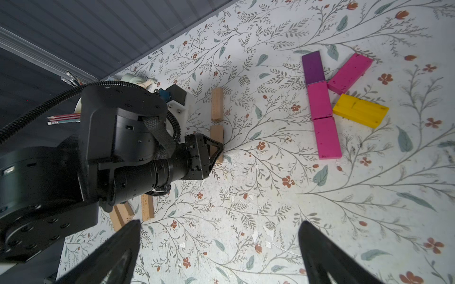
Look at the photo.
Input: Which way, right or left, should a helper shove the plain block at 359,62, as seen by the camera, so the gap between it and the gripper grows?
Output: Right
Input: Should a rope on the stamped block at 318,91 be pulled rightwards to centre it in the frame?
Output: No
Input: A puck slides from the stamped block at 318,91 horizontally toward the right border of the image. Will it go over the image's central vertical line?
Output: No
